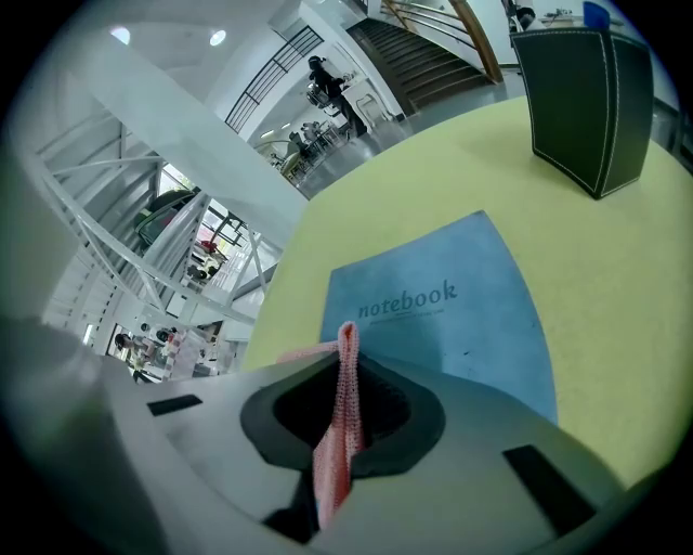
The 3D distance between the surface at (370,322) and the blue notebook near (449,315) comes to 5 cm.
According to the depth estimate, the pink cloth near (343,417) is 8 cm from the camera.
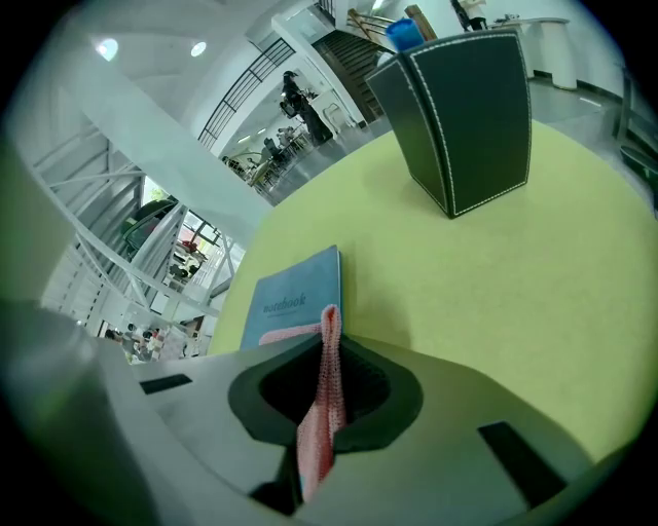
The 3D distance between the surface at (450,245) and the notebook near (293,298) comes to 15 cm.
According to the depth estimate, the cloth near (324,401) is 8 cm from the camera.
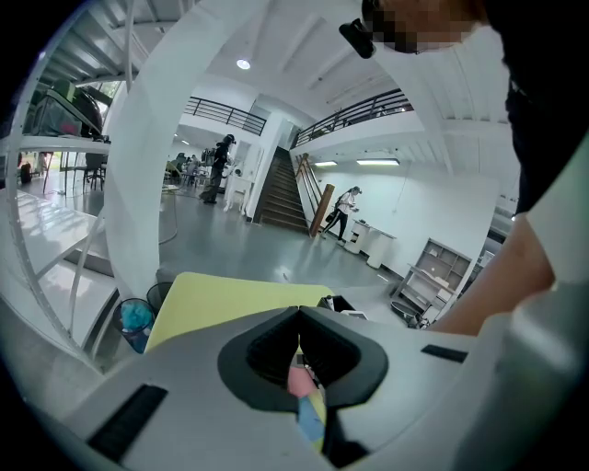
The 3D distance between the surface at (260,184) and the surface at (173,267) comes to 197 cm.
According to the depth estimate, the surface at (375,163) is 275 cm from the camera.
